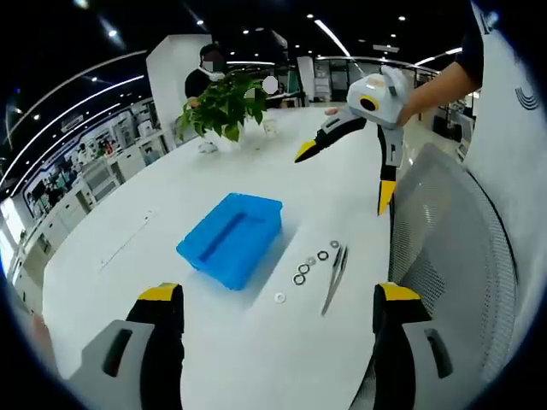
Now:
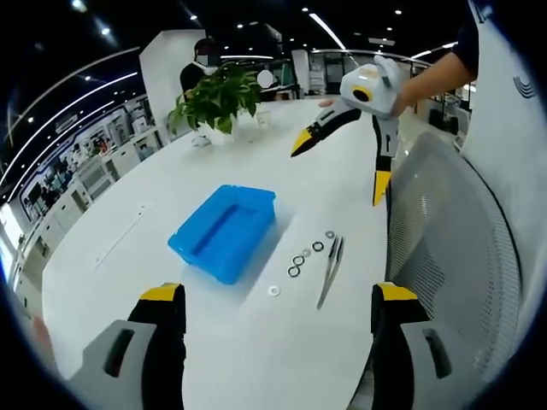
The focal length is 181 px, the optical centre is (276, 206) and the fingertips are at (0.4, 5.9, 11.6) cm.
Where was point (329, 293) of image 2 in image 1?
[333, 300]
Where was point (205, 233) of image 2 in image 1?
[213, 240]
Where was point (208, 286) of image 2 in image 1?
[215, 291]
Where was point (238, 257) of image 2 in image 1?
[245, 264]
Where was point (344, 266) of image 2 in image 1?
[348, 275]
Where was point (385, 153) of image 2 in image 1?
[389, 162]
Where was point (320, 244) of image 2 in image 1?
[325, 253]
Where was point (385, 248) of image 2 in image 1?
[387, 257]
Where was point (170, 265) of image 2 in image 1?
[177, 270]
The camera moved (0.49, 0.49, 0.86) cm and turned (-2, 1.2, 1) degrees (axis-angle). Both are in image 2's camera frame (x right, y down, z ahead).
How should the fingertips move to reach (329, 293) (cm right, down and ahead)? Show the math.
In image 1: (333, 300)
Lens distortion: too large to triangulate
Estimated depth ≈ 21.0 cm
Right of the camera ≈ 7.0 cm
Down from the camera ≈ 11.4 cm
From the fingertips = (right, down, depth) − fingertips = (7.0, 11.4, 21.0) − (0.4, 5.9, 11.6) = (6.6, 5.5, 9.4) cm
Is that point where the fingertips would close? no
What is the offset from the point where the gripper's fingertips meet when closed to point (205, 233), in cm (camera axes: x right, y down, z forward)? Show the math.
In image 1: (213, 240)
Lens distortion: small
Corrected for the turn = (213, 240) rotated by (2, -1.2, -1) degrees = (210, 235)
Disparity in x = 210 − 205 = 5 px, too small to triangulate
Estimated depth ≈ 31.5 cm
Right of the camera ≈ -13.2 cm
Down from the camera ≈ 5.1 cm
From the fingertips = (right, down, depth) − fingertips = (-13.2, 5.1, 31.5) − (0.4, 5.9, 11.6) = (-13.6, -0.8, 19.9) cm
Is that point where the fingertips would close? no
